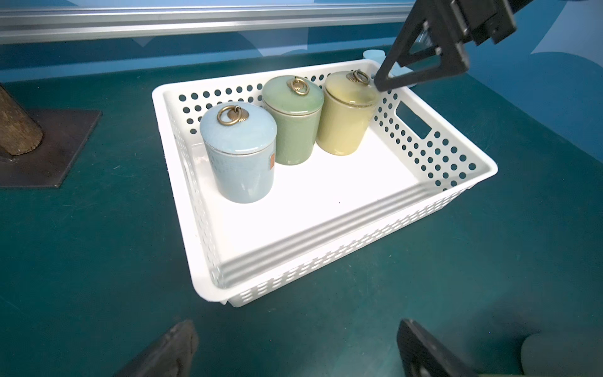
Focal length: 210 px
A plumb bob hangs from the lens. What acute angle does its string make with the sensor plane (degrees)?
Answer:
52
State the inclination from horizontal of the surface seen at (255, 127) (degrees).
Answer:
14
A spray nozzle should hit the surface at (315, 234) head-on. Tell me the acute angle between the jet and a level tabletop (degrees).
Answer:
88
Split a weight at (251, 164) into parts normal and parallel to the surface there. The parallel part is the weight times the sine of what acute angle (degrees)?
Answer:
89
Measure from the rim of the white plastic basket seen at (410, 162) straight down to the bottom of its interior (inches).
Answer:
3.2
